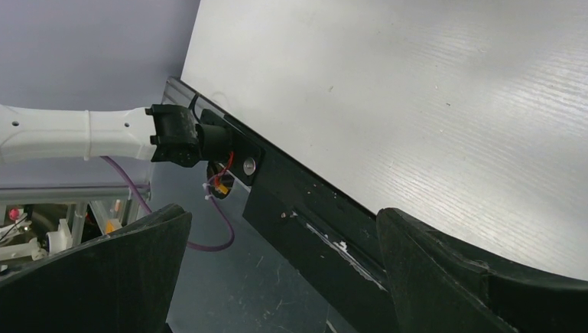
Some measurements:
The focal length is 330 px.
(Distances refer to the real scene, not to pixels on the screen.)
**Any idea how far the spot at (426,64) is from the spot at (526,154)?**
13.3 centimetres

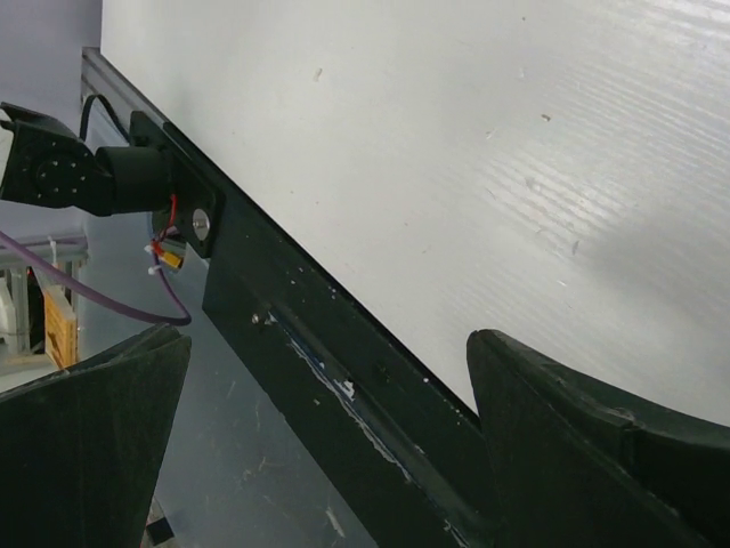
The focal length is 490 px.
**Any idea how far the spot at (24,46) is from the spot at (477,324)?**
65.5 centimetres

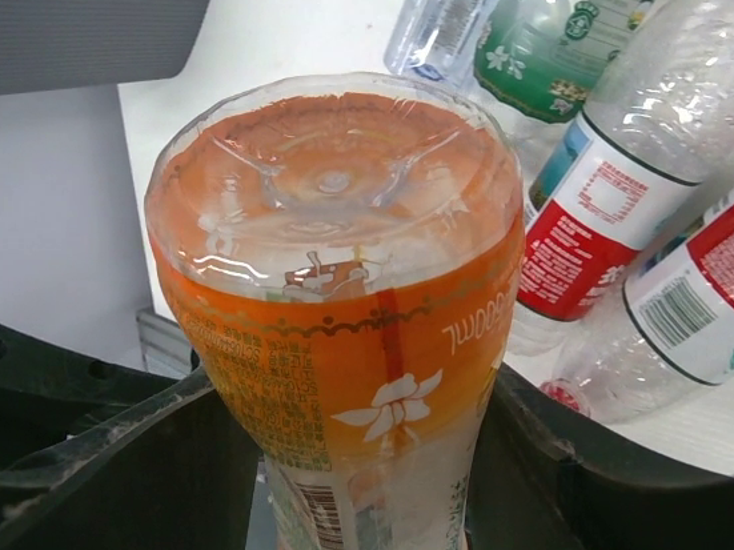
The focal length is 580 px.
**Any idea how far the spot at (196,297) is from the spot at (128,217)?**
74.1 centimetres

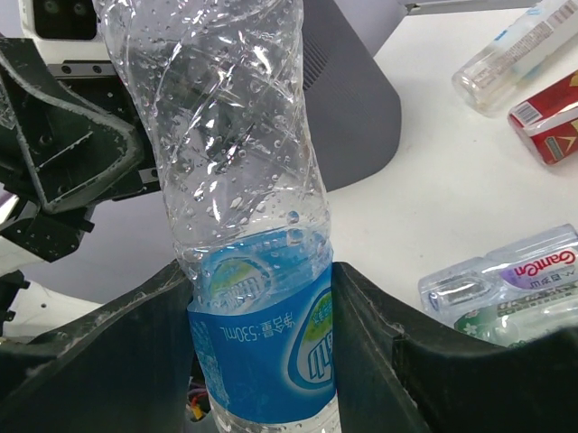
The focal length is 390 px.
**Any idea how far the spot at (9,39) is from the spot at (165,322)?**
21.5 centimetres

